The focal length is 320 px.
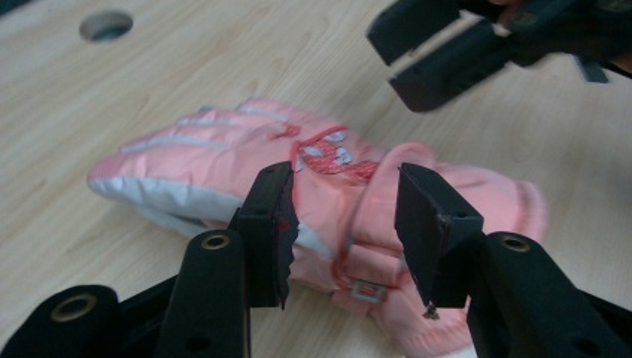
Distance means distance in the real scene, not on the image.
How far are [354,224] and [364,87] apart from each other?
0.20 meters

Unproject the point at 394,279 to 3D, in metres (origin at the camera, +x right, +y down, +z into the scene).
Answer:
(0.030, 0.038, 0.122)

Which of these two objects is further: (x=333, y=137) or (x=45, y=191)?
(x=45, y=191)

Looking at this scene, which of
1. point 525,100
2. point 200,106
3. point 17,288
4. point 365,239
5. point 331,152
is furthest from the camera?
point 525,100

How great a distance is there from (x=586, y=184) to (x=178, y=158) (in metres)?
0.30

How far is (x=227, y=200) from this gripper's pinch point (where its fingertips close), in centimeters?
4.6

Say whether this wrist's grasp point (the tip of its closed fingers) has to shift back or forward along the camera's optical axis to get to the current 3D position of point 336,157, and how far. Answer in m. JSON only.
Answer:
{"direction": "forward", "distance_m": 0.054}

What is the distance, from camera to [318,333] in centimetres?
19.2

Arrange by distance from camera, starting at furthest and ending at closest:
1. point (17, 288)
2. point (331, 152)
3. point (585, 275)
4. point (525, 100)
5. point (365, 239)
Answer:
point (525, 100) > point (585, 275) > point (17, 288) > point (331, 152) > point (365, 239)

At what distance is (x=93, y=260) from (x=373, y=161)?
0.19 meters

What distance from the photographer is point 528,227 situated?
0.427ft

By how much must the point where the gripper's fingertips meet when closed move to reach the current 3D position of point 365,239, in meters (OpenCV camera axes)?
(0.009, 0.015, 0.010)

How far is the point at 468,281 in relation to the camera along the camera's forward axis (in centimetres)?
7.6

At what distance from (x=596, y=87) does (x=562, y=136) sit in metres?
0.09

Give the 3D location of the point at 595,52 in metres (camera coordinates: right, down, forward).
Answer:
(0.112, -0.051, 0.129)

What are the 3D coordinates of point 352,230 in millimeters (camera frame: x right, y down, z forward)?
(14, 20, 125)

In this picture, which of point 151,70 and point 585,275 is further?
point 151,70

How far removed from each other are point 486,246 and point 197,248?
0.202ft

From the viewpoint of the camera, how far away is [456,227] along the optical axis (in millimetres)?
71

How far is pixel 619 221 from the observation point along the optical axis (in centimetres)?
23.9

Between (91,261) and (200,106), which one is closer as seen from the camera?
(91,261)

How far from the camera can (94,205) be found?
0.737 ft

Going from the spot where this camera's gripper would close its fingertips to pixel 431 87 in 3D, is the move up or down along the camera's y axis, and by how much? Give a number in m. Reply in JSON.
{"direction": "up", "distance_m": 0.045}

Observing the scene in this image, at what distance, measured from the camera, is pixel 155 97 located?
0.28 m

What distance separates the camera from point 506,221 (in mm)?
132

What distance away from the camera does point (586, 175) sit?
0.848 feet

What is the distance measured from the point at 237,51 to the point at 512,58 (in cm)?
24.7
